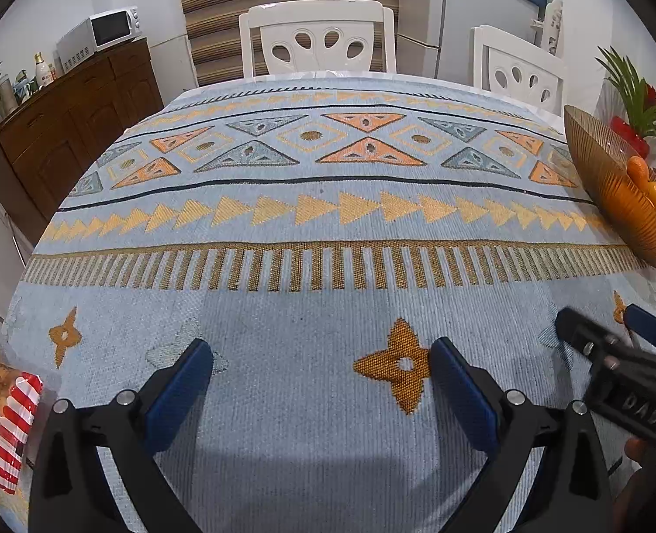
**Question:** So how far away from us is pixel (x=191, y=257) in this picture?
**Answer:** 0.14m.

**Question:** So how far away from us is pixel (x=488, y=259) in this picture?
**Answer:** 0.14m.

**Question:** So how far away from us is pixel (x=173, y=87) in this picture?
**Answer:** 1.31m.

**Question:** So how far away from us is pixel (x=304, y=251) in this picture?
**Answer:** 0.15m.

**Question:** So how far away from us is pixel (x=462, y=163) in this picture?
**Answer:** 0.20m.

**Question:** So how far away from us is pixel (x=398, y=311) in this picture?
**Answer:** 0.12m.

